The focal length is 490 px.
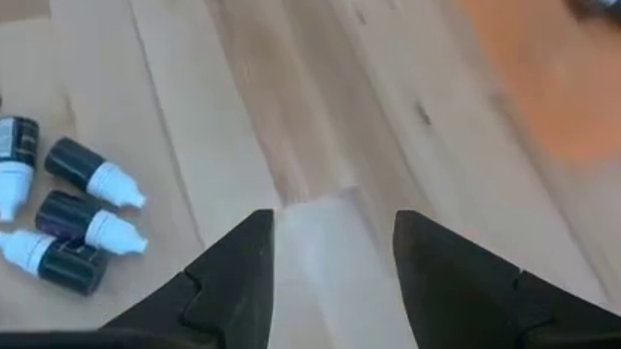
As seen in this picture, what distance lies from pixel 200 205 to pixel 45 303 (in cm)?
8.0

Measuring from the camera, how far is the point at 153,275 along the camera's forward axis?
0.23 metres

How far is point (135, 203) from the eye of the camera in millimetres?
224

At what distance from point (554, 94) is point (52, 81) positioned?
1.005 feet

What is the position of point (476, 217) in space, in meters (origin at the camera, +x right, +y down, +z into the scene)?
(0.092, 0.023, 0.276)

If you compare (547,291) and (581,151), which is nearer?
(547,291)

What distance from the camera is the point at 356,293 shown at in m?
0.24

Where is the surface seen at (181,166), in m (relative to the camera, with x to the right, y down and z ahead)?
(-0.066, -0.004, 0.247)

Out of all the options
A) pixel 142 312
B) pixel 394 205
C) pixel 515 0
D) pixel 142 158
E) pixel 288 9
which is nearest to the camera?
pixel 142 312

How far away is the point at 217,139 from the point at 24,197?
0.10 metres

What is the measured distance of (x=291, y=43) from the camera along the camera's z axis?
29.1 centimetres

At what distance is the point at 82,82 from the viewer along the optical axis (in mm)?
252

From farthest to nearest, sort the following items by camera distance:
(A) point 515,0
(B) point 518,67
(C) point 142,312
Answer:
(A) point 515,0, (B) point 518,67, (C) point 142,312

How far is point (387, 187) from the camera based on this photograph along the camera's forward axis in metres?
0.27

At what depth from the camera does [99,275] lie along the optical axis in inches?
8.25

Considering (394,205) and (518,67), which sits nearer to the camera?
(394,205)

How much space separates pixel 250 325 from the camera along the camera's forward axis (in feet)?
0.25

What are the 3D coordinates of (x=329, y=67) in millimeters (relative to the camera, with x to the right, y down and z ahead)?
(11, -65, 291)

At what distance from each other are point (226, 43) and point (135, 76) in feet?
0.18

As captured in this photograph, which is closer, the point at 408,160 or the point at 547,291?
the point at 547,291

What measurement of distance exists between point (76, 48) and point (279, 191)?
0.14m

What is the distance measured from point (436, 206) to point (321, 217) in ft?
0.22

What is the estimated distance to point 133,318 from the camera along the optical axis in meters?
0.06
